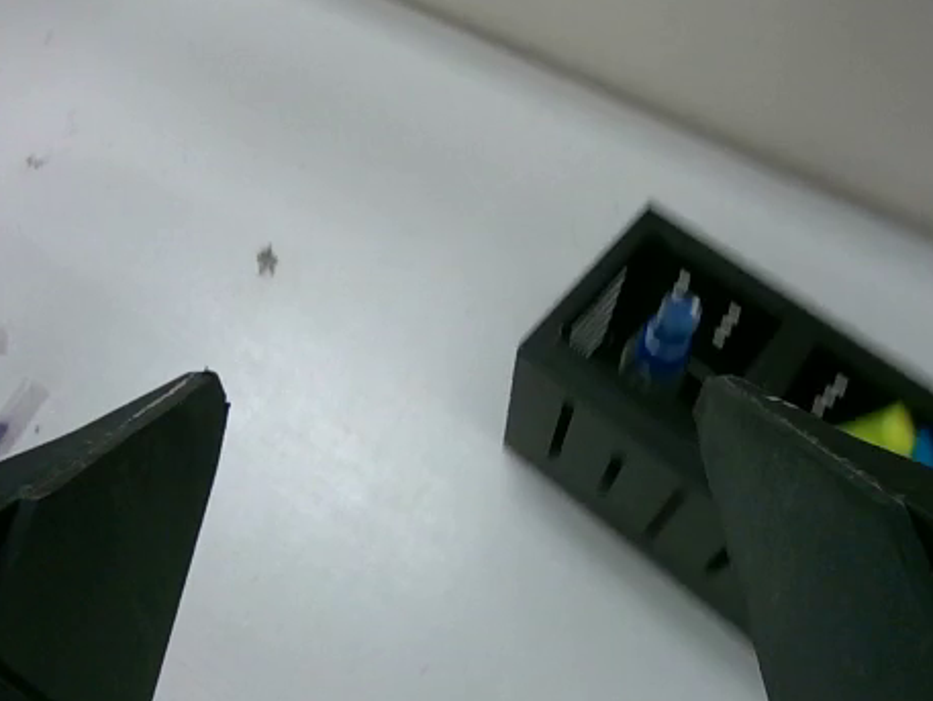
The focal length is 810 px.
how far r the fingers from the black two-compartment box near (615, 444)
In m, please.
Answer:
0.229 metres.
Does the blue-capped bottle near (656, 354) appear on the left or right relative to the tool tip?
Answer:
Right.
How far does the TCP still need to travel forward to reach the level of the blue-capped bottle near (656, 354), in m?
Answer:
0.128 metres.
